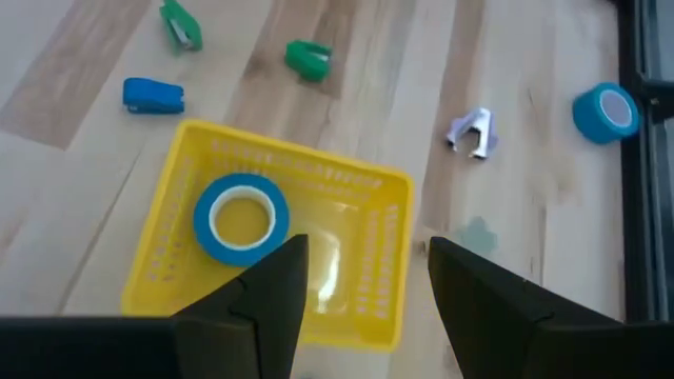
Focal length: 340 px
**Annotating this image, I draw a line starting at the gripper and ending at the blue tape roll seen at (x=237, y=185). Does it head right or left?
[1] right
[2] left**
[2] left

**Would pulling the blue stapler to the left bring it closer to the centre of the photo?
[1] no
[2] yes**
[1] no

